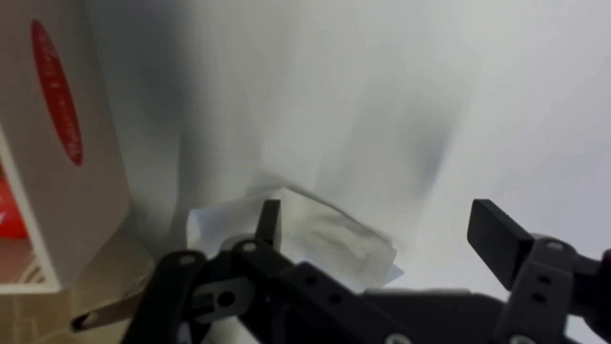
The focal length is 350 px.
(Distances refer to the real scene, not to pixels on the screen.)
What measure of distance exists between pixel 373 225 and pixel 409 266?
0.04 m

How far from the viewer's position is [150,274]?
0.16 m

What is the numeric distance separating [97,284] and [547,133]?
21.9 cm

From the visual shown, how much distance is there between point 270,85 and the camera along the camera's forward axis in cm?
15.7

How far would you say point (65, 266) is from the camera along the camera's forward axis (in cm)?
12.9

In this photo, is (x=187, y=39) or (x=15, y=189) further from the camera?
(x=187, y=39)

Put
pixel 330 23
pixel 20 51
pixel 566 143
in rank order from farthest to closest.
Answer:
pixel 566 143
pixel 330 23
pixel 20 51

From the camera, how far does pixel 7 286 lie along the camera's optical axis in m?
0.13

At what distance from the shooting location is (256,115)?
162 millimetres

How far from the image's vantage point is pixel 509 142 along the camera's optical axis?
17.1 cm

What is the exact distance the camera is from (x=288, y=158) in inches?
6.74

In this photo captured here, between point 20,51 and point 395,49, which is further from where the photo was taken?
point 395,49

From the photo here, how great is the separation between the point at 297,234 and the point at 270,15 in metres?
0.11

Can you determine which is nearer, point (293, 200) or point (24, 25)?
point (24, 25)

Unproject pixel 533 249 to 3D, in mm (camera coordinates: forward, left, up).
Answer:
(109, -70, -24)

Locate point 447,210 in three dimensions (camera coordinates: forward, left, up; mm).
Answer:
(186, -73, -20)

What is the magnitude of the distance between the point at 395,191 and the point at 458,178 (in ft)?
0.10

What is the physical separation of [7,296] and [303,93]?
16.4cm

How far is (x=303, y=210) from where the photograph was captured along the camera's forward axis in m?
0.18

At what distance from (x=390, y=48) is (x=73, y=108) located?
0.13 meters

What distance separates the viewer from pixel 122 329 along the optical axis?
153mm

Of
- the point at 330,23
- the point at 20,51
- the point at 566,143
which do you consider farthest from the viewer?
the point at 566,143

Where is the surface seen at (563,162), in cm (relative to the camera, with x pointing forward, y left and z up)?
(17.6, -12.8, 0.6)
